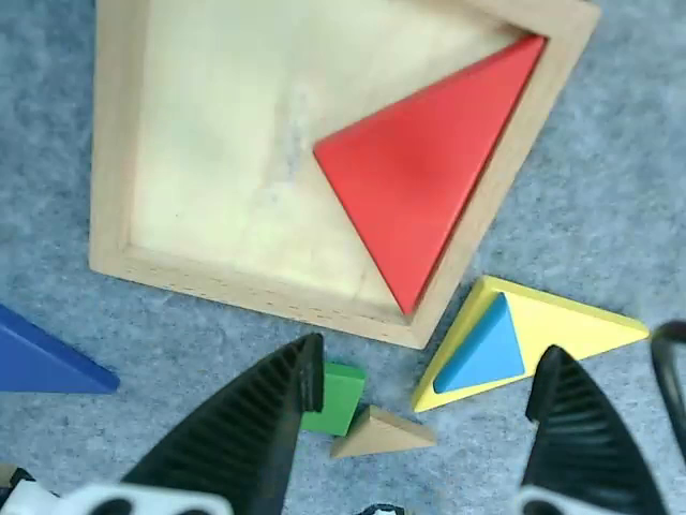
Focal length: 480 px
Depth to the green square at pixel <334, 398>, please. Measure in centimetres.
19.2
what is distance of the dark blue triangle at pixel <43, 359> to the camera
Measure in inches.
7.1
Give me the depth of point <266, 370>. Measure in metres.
0.106
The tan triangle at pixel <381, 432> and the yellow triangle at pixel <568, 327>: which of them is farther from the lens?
tan triangle
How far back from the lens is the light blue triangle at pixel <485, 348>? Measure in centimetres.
17.1
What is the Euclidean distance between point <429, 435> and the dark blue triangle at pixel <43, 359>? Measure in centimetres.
15.6
